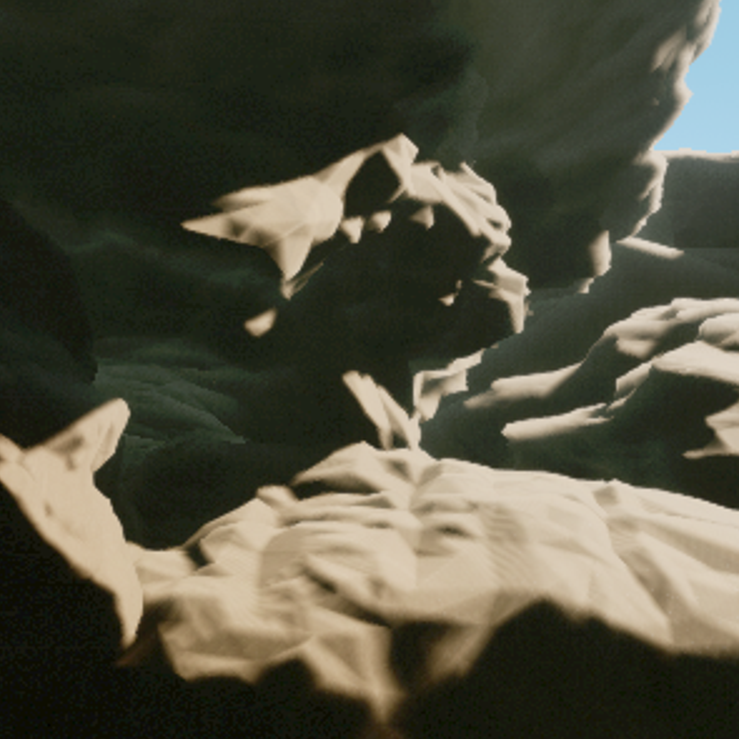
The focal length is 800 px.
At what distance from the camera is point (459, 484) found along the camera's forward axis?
13.1 meters

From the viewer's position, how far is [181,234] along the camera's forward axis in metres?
11.2

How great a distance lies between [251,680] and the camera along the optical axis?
950cm

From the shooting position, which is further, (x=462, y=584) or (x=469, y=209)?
(x=469, y=209)

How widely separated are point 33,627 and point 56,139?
7167 mm

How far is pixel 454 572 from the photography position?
10.9m

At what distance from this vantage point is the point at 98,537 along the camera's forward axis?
10149mm

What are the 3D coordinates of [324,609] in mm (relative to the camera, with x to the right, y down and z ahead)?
(-625, 2736, 10237)

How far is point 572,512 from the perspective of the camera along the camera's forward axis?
40.5 ft

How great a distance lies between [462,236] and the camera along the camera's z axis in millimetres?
17154

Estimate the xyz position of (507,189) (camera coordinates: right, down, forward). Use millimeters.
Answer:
(4811, -6610, 29217)

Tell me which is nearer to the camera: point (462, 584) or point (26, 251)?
point (462, 584)

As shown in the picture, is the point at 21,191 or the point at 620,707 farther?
the point at 21,191

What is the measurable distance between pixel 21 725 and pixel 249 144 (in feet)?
28.5

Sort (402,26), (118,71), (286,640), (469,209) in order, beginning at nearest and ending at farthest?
(286,640)
(118,71)
(402,26)
(469,209)

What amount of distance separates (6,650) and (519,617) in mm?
5959

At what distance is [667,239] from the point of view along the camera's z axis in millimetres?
55765

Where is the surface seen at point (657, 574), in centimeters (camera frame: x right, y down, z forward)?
(349, 242, 1156)

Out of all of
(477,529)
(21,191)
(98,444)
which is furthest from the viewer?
(21,191)

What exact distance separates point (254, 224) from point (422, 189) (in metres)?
6.30

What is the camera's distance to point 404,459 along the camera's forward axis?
47.5 feet

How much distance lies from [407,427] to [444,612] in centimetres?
568

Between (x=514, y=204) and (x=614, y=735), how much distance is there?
22.0 meters
